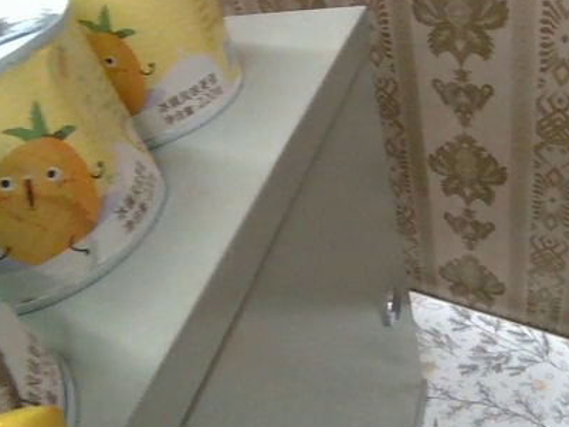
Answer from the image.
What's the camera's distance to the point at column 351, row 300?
around 26.7 cm
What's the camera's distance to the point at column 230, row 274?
around 15.8 cm
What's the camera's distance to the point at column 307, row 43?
around 24.6 cm
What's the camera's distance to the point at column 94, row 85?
around 15.8 cm
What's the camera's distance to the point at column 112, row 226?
around 15.9 cm
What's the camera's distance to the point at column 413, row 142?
around 46.4 cm
